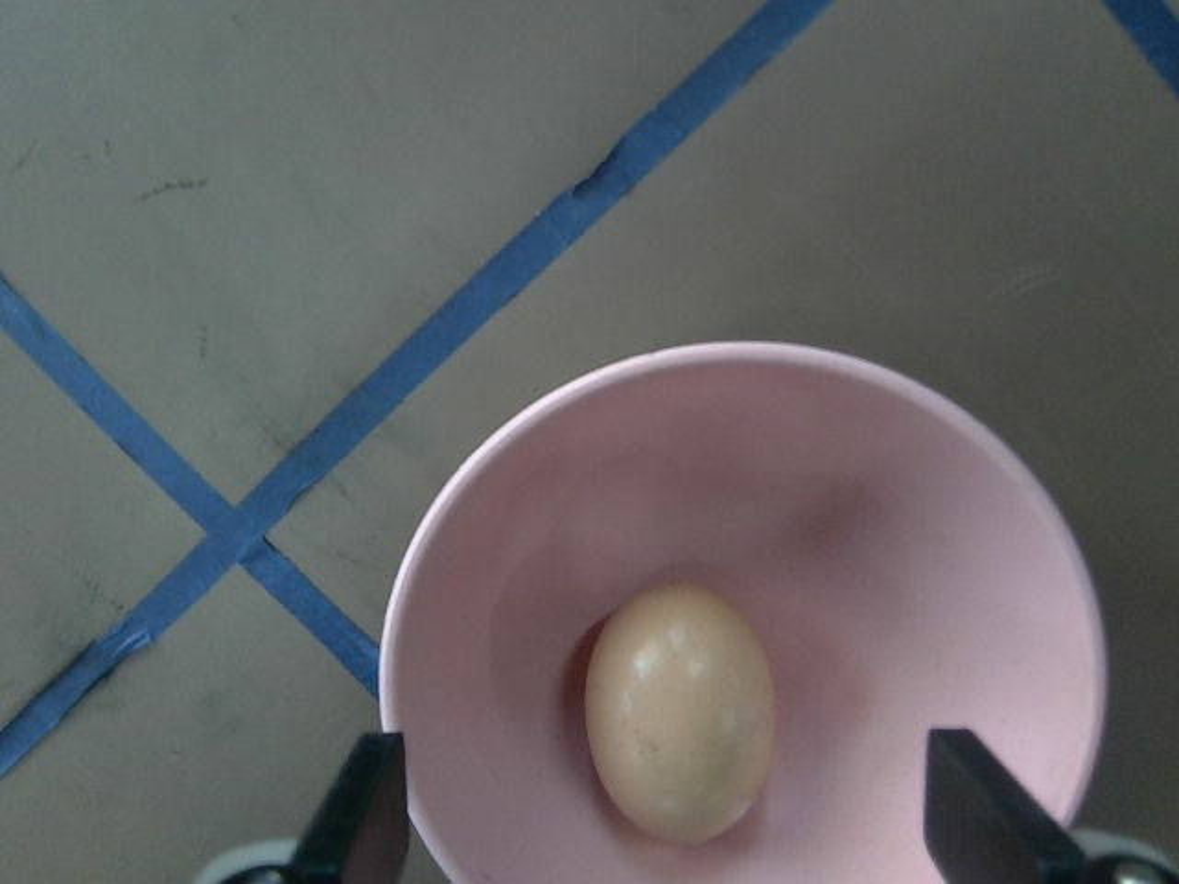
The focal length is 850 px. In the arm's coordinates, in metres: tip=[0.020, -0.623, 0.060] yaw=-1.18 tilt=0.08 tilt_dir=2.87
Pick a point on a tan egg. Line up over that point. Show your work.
Tan egg: pixel (677, 682)
Spot straight below the gripper: (657, 701)
Gap right in the image ≈ 0.004 m
Gap up in the image ≈ 0.004 m
Image right, in the arm's axes = (cos(yaw), sin(yaw)) = (cos(-1.18), sin(-1.18)) = (0.381, -0.925)
Image up, in the arm's axes = (-sin(yaw), cos(yaw)) = (0.925, 0.381)
Move = gap right × image right + gap up × image up = 0.004 × (0.381, -0.925) + 0.004 × (0.925, 0.381) = (0.005, -0.002) m
Goal = tip + move = (0.020, -0.623) + (0.005, -0.002) = (0.025, -0.625) m
Distance to move = √(0.005² + (-0.002)²) = 0.005 m
Already lined up (within 0.02 m)? 0.005 < 0.02, so yes
